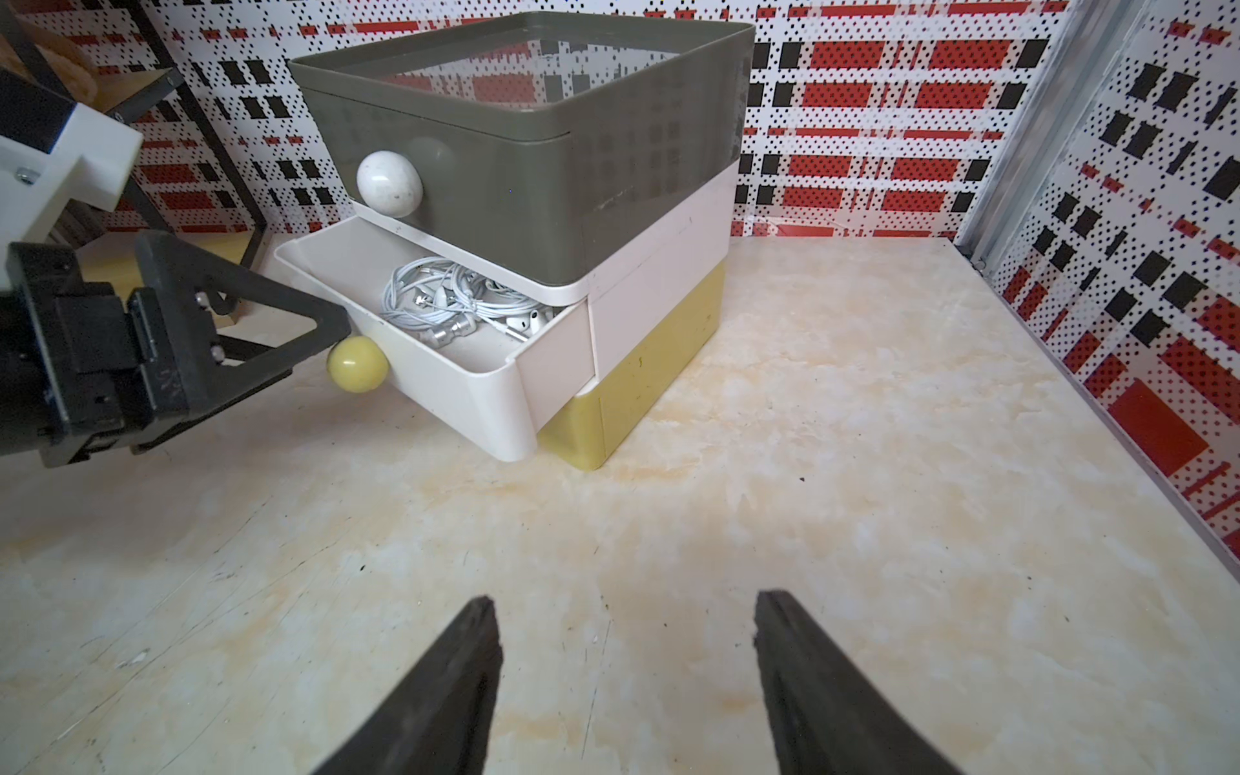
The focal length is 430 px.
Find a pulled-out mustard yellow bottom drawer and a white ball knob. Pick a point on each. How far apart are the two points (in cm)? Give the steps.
Pulled-out mustard yellow bottom drawer: pixel (588, 429), depth ≈ 27.7 cm
White ball knob: pixel (389, 184), depth ≈ 21.0 cm
Difference in the image plane ≈ 14.9 cm
Depth difference = 27.7 - 21.0 = 6.7 cm
Distance = sqrt(difference in the image plane^2 + depth difference^2) = sqrt(14.9^2 + 6.7^2) = 16.3 cm
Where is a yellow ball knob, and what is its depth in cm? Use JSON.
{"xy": [355, 359], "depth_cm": 22.5}
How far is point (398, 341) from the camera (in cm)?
21.5
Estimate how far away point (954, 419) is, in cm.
33.0
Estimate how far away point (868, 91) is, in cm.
45.6
